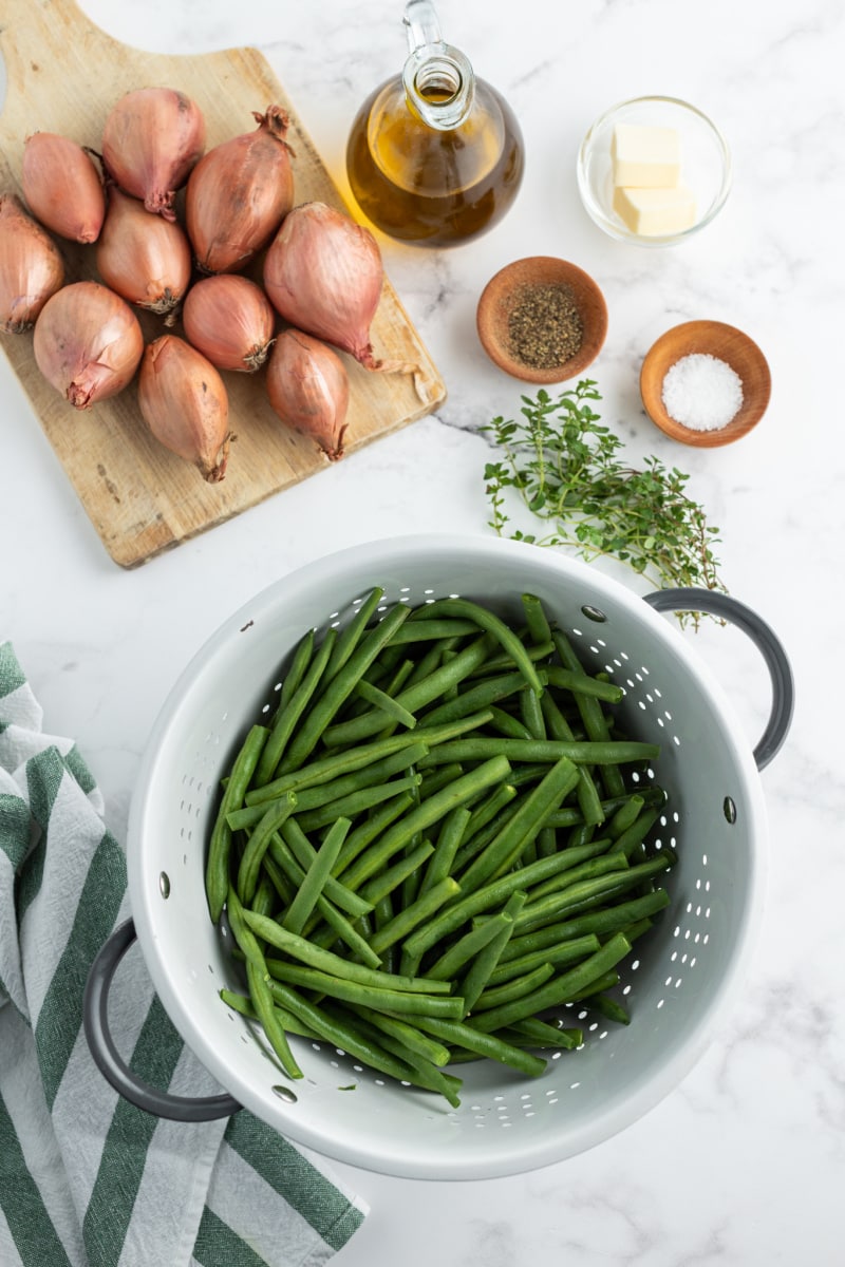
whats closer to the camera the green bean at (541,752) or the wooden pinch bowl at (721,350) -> The green bean.
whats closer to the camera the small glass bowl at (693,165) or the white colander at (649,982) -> The white colander.
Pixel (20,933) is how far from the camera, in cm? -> 79.3 cm.
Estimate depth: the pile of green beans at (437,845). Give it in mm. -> 730 mm.
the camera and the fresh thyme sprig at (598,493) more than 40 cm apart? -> Yes.
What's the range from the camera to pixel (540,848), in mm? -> 746 mm.
